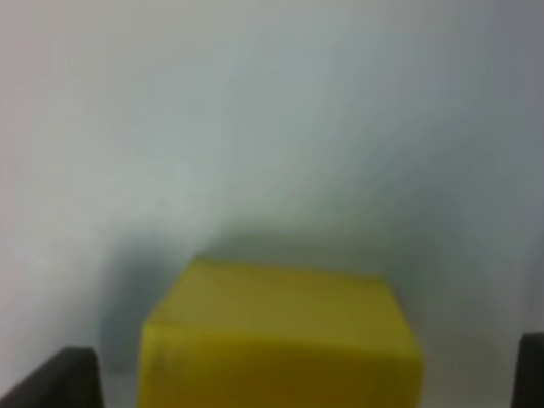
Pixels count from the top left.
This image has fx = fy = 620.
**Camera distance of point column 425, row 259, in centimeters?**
12.5 cm

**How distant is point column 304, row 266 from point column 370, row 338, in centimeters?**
3.3 cm

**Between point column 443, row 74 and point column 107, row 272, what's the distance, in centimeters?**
7.6 cm

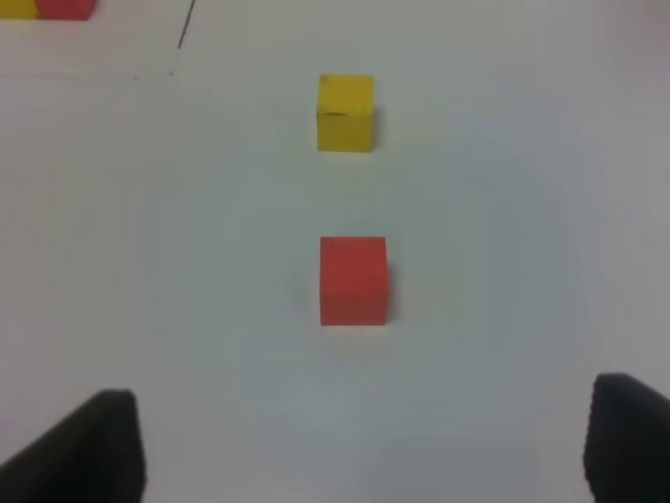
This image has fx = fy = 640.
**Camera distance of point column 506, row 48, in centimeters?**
55.6 cm

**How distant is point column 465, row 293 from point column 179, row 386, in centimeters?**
18.5 cm

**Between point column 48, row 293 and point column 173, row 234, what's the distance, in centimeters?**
8.5 cm

